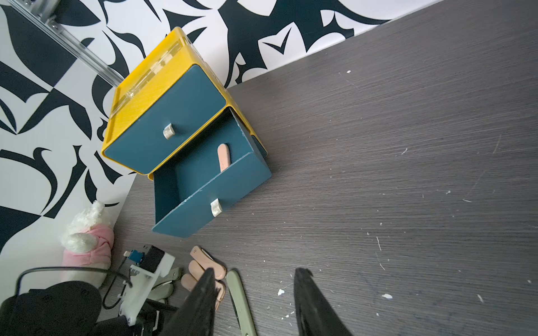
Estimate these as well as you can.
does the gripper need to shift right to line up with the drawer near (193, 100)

No.

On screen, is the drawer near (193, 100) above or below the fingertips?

In the image, the drawer near (193, 100) is above the fingertips.

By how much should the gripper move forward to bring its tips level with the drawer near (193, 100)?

The drawer near (193, 100): 21.6 cm.

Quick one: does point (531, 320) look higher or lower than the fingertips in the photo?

In the photo, point (531, 320) appears lower than the fingertips.

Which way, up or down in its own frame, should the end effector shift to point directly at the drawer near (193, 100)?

It's up in the gripper's frame.

